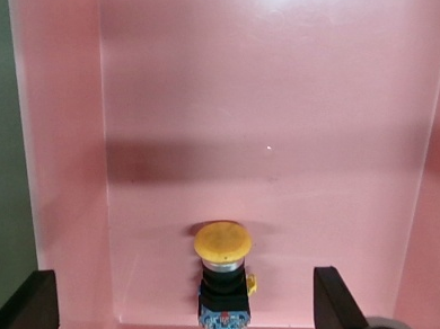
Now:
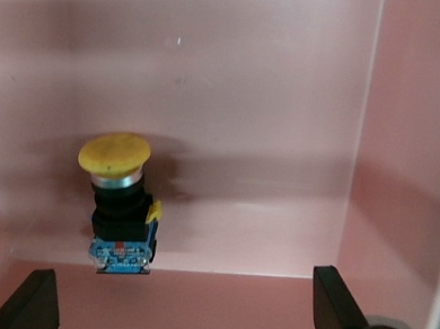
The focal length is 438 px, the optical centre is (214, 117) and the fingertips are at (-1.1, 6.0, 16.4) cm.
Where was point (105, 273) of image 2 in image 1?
out of view
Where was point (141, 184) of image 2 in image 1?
[243, 266]
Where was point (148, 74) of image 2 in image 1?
[246, 176]
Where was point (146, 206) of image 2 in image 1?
[244, 281]
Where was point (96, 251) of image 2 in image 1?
[205, 320]
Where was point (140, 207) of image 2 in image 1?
[242, 284]
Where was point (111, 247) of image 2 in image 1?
[217, 316]
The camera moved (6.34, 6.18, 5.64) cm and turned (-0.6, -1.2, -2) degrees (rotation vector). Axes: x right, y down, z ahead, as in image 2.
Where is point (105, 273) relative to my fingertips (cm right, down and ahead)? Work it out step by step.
Same point in image 1: out of view, so can't triangulate
Depth by eye ≈ 25.7 cm
Right of the camera = (x - centre x) · depth / focal length = (105 - 214) · 25.7 / 438 = -6.4 cm
Down from the camera = (y - centre y) · depth / focal length = (273 - 117) · 25.7 / 438 = 9.2 cm
Offset = (right, down, depth) - fingertips = (-6.4, 9.2, 25.7) - (-1.1, 6.0, 16.4) = (-5.3, 3.2, 9.3) cm
Is that point where the fingertips would close? no
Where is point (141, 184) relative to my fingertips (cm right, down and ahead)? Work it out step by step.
Same point in image 1: (243, 266)
Lens distortion: small
Without the rotation = (243, 266) rotated by (0.6, 1.2, 2) degrees = (247, 262)
Parallax in x = 247 - 141 = 106 px
Pixels from centre = 247 - 214 = 33 px
Depth = (focal length · move right - pixels from centre · move ahead) / parallax = (438 · 6.34 - 33 · 5.64) / 106 = (2776.92 - 186.12) / 106 = 2590.8 / 106 = 24.4 cm
Right of the camera = (x - centre x) · depth / focal length = (141 - 214) · 24.4 / 438 = -4.1 cm
Down from the camera = (y - centre y) · depth / focal length = (184 - 117) · 24.4 / 438 = 3.7 cm
Offset = (right, down, depth) - fingertips = (-4.1, 3.7, 24.4) - (-1.1, 6.0, 16.4) = (-3.0, -2.3, 8.0) cm
Is that point where the fingertips would close? no
